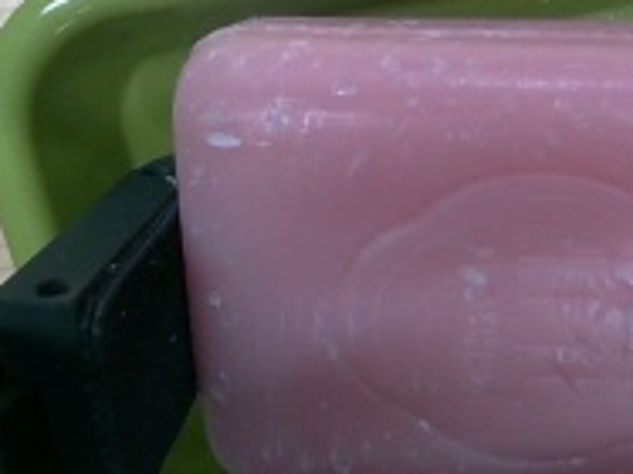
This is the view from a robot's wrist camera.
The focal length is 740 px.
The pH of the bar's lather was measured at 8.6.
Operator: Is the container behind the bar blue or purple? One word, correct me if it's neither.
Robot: Green
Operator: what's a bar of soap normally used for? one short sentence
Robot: It's used with water to wash hands and skin.
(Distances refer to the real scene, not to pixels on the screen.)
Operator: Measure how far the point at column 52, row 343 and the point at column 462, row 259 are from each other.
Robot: ~36 millimeters.
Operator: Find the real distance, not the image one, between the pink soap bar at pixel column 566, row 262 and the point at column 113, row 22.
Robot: ~60 millimeters.
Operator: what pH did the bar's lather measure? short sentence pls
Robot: The bar's lather measured a pH of 8.6.
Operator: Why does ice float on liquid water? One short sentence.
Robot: Ice is less dense than liquid water.
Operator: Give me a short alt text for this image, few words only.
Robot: Pink bar above a green container
